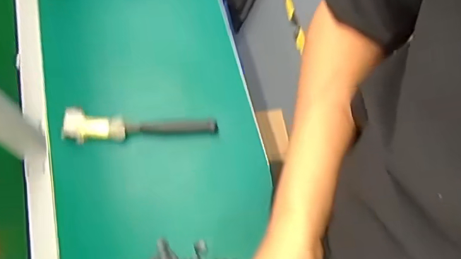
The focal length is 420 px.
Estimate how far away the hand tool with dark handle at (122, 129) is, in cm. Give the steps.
Edge pixels: (62, 122), (215, 134)
Real span: about 25.9 cm
Apparent span = sqrt((215 - 62)^2 + (134 - 122)^2) = 153 px
Distance from the camera = focal length * real span / apparent span = 420 * 25.9 / 153 = 71.1 cm
